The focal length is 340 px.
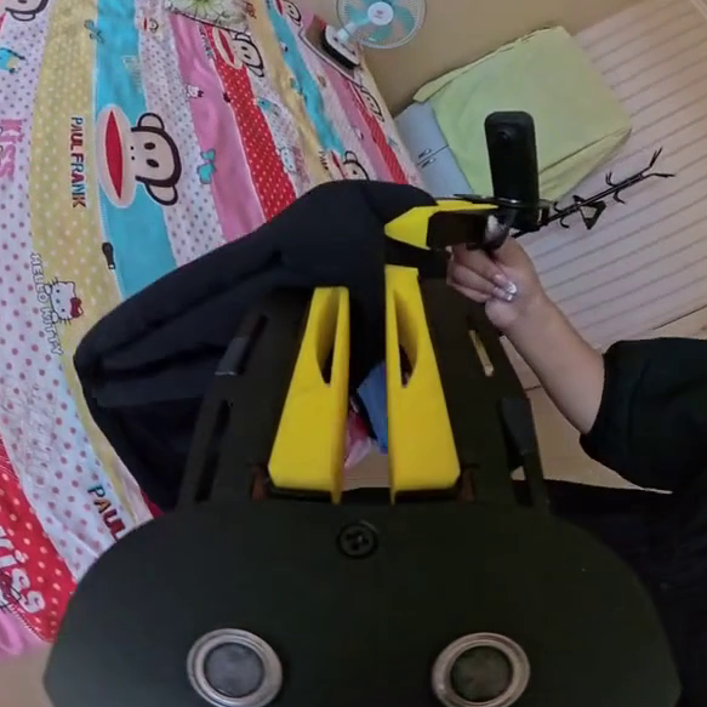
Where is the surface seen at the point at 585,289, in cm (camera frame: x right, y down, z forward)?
(154.3, -35.8, 192.2)

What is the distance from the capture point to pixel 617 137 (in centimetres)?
129.6

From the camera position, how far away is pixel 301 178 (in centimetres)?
69.7

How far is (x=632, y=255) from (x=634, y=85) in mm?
1125

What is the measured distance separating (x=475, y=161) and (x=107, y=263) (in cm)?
192.6

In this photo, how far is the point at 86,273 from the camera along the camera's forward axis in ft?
1.170

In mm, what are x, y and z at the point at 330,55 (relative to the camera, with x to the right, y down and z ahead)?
(-103, -1079, 928)

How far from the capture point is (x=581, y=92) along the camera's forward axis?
126.7cm

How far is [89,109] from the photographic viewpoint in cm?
34.8

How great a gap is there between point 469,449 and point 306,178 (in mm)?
773

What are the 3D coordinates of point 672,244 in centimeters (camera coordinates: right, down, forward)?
(204.2, -56.4, 150.1)

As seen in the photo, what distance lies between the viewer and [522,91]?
140.0 cm

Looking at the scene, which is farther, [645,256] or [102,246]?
[645,256]

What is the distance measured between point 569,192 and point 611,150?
0.376m

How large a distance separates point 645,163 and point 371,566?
249.7cm

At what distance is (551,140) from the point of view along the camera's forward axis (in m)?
1.450

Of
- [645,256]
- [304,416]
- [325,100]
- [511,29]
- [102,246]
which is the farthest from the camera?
[645,256]

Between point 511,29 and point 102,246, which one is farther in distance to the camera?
point 511,29

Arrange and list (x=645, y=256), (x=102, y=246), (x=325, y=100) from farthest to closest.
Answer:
(x=645, y=256) → (x=325, y=100) → (x=102, y=246)

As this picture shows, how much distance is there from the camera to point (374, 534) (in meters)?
0.056

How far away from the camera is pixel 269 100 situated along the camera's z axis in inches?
26.39

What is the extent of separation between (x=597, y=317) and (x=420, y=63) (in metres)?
1.992

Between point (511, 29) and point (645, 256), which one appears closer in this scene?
point (511, 29)
